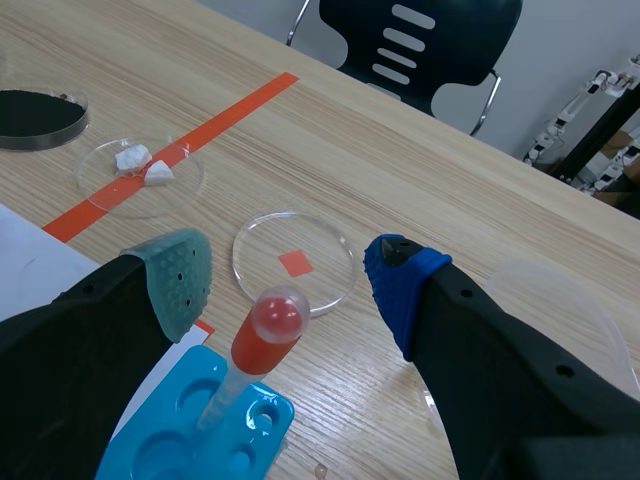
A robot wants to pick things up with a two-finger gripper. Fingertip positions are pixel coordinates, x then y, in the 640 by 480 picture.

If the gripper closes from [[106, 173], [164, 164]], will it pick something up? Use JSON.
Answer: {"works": false, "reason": "blocked"}

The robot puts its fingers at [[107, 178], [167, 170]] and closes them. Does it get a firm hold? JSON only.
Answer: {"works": false, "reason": "slips"}

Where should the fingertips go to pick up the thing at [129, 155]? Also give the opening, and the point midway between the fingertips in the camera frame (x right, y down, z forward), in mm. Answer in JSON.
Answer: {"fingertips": [[113, 182], [155, 150]], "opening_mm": 48, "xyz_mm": [-150, -57, 306]}

